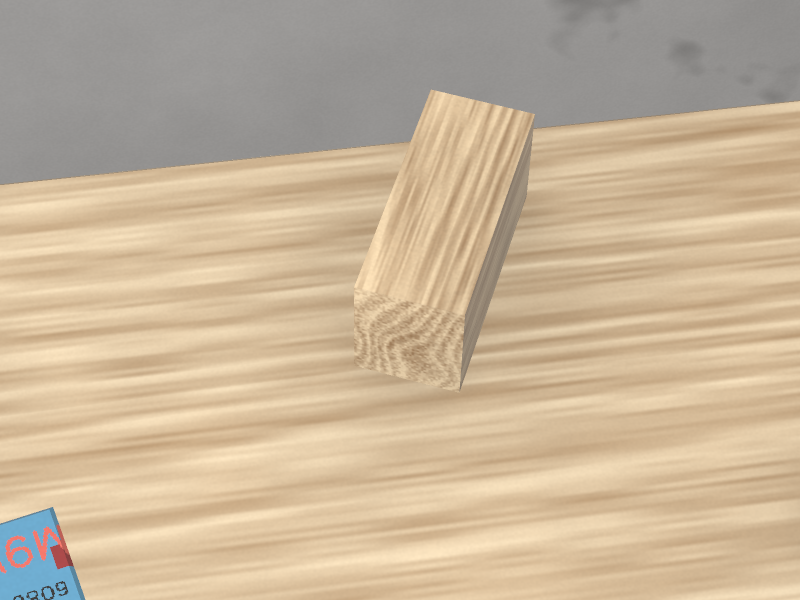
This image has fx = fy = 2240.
In terms of distance from the camera, does the spot at <303, 13> exceed the block at <442, 241>?
A) Yes
B) No
A) Yes

In terms of distance from the camera, does the spot at <438, 349> exceed the spot at <38, 584>?
A) No
B) Yes
B) Yes

In terms of distance from the camera, does the spot at <728, 78> exceed the spot at <196, 409>?
A) Yes
B) No
A) Yes

Under 20 cm from the camera, the spot at <499, 189>?
A) Yes
B) No
B) No

How much is the distance from the spot at <303, 13> to the spot at <438, 349>?
A) 27.8 cm
B) 12.3 cm
C) 41.8 cm
D) 18.5 cm
B) 12.3 cm

Is the gap between the camera and the spot at <434, 306> smaller than 32 cm?
A) Yes
B) No
B) No

Judging from the image, how far is the block at <442, 241> from the spot at <728, 78>?
A) 10.1 cm
B) 16.2 cm
B) 16.2 cm

